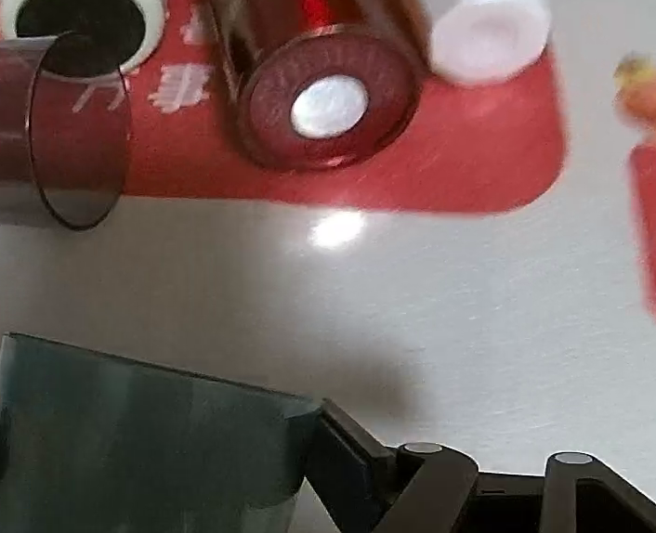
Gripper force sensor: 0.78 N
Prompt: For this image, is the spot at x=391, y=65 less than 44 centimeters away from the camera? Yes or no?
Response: Yes

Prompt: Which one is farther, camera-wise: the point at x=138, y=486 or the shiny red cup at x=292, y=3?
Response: Looking at the point at x=138, y=486 and the shiny red cup at x=292, y=3, the one further back is the shiny red cup.

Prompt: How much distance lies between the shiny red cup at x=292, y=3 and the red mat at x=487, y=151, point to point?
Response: Measured point to point, the shiny red cup at x=292, y=3 and the red mat at x=487, y=151 are 8.9 centimeters apart.

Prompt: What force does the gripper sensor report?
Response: 0.78 N

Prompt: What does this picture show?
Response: A close view from a robot's gripper shows a shiny red cylindrical object, a clear cup-like object and a round white item on a red mat, all on a pale, shiny surface.

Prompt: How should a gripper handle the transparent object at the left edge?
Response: Gently, with light pressure

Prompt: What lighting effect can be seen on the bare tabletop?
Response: A bright glare spot

